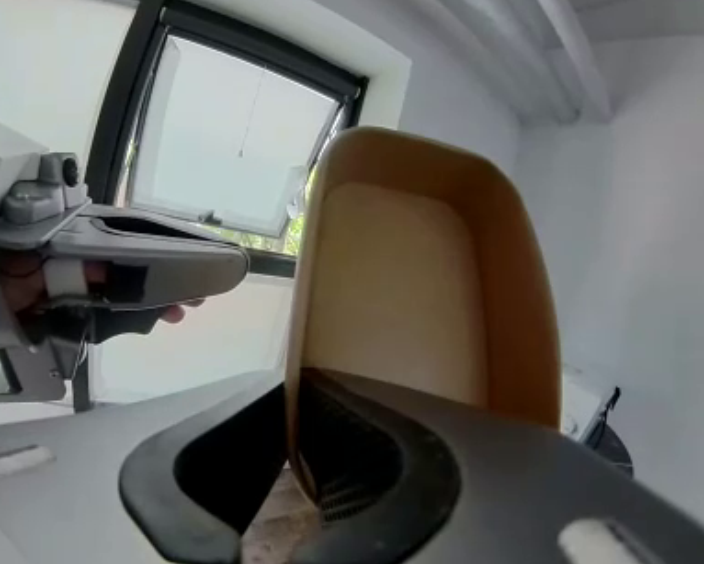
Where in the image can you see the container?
[421, 276]

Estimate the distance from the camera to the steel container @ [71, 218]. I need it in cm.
Steel container not found

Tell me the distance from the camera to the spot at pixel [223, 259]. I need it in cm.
12.9

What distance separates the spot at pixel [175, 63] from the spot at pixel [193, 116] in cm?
22.6

